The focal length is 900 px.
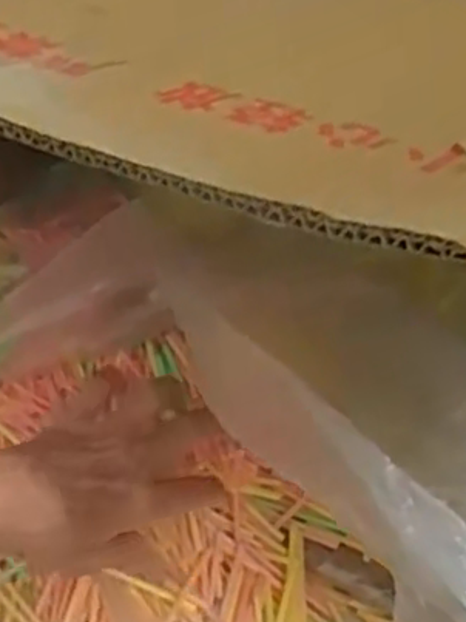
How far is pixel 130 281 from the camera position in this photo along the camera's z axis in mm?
507

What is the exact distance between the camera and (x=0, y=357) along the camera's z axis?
1.815 ft

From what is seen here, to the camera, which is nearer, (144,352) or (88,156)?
(88,156)

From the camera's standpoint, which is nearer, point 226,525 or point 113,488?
point 113,488

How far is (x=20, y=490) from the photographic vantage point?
380 millimetres

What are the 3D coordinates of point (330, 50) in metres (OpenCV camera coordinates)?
(0.052, -0.139, 0.519)

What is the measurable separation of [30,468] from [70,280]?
144mm

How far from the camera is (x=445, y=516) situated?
0.272m

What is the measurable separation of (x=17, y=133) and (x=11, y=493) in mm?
151

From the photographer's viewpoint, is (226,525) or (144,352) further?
(144,352)

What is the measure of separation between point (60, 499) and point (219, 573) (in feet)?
0.411

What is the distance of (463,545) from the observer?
26.4 cm

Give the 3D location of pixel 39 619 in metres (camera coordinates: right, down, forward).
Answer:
(-0.102, 0.163, 0.456)

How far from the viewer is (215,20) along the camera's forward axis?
533 mm

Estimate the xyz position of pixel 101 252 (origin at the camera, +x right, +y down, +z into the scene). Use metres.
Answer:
(-0.072, -0.032, 0.496)

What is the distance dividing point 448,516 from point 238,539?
0.790ft

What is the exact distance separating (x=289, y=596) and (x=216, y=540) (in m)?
0.050

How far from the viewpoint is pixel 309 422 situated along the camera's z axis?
31.2 centimetres

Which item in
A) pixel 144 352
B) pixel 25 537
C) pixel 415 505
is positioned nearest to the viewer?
pixel 415 505

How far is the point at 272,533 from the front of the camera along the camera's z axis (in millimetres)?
504

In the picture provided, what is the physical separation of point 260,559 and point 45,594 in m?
0.120

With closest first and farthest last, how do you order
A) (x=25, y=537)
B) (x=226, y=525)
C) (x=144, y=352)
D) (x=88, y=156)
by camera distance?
(x=88, y=156), (x=25, y=537), (x=226, y=525), (x=144, y=352)

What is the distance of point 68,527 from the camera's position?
38.3 cm
